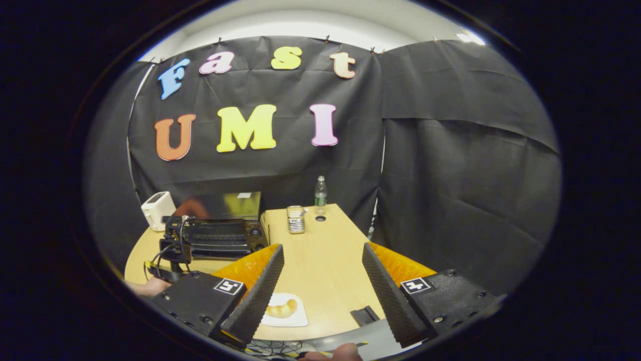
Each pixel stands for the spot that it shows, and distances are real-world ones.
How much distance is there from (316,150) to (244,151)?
427mm

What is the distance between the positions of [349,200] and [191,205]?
979 millimetres

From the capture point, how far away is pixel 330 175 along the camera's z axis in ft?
3.388

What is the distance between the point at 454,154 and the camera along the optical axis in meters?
0.566

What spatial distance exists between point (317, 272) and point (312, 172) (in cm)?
68.3

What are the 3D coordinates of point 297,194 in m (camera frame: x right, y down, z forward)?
(-0.142, 0.074, 0.981)

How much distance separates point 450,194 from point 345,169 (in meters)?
0.687

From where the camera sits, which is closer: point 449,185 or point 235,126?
point 449,185

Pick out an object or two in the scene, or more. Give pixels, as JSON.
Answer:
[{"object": "food", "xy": [281, 309]}]

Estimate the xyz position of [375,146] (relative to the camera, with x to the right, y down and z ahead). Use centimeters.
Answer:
(39.4, -30.9, 107.3)

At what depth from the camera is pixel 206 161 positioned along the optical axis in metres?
0.732

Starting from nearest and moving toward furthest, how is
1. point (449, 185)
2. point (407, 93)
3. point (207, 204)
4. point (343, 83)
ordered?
point (207, 204) → point (449, 185) → point (407, 93) → point (343, 83)

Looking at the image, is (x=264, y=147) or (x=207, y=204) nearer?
(x=207, y=204)

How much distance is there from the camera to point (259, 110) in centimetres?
77.8

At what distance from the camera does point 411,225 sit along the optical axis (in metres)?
0.872

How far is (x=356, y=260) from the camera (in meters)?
0.460

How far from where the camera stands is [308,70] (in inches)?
31.22

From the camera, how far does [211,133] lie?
27.72 inches
